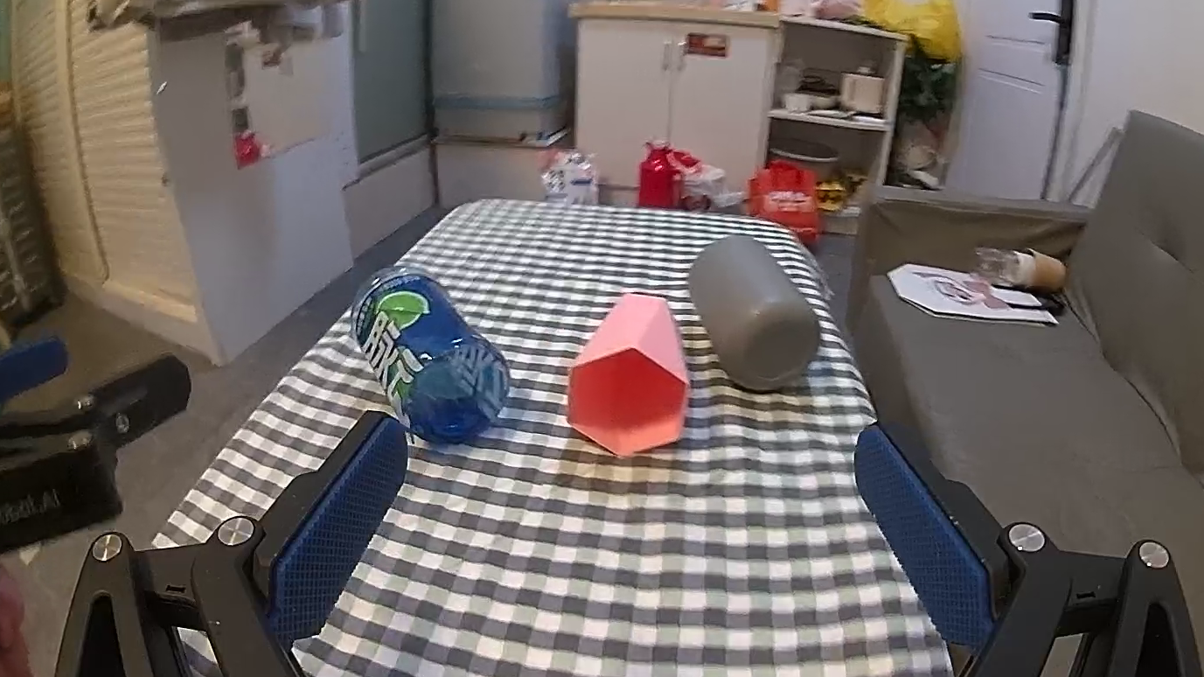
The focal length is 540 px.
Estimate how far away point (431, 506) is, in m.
0.239
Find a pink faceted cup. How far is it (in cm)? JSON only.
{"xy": [630, 375], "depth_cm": 26.8}
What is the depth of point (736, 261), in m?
0.365
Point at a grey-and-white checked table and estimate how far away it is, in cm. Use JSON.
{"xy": [617, 594], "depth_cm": 20.3}
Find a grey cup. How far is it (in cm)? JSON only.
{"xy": [753, 314], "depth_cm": 31.7}
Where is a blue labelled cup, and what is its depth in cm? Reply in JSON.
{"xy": [429, 358], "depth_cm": 25.3}
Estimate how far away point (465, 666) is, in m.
0.162
